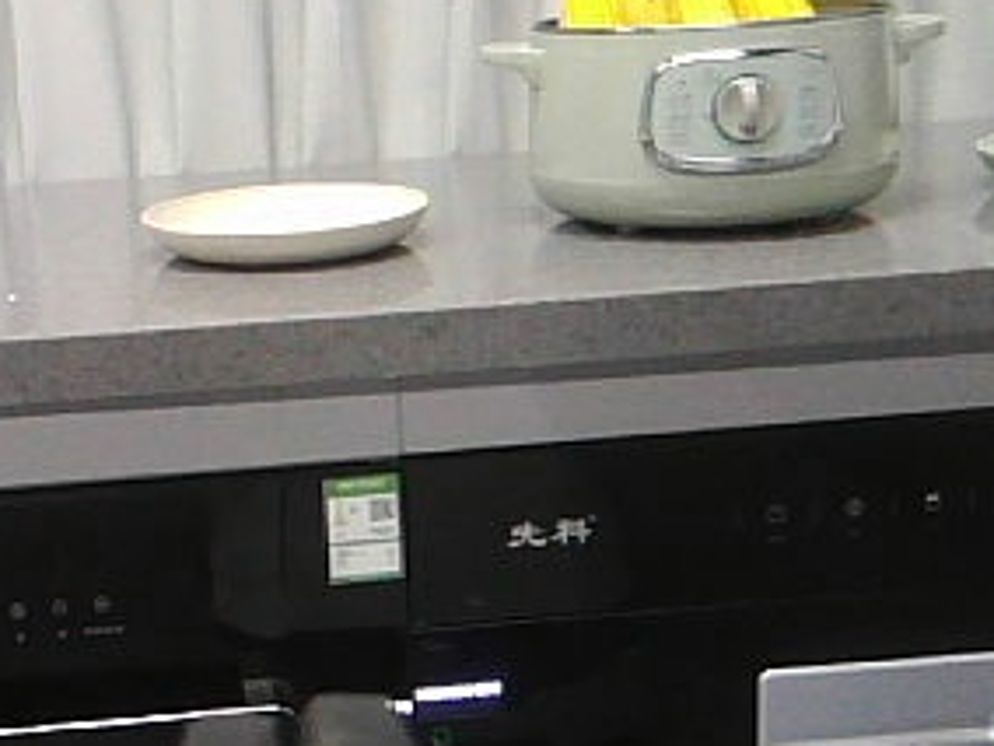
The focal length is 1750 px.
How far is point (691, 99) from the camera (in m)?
1.070
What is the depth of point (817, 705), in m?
1.072
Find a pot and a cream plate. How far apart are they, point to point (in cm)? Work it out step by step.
Pot: pixel (754, 124), depth ≈ 106.2 cm
Cream plate: pixel (264, 239), depth ≈ 109.0 cm
Difference in the image plane ≈ 30.4 cm
Depth difference = 109.0 − 106.2 = 2.8 cm
Straight-line distance = √(difference in the image plane² + depth difference²) = √(30.4² + 2.8²) = 30.5 cm
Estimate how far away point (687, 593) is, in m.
1.046
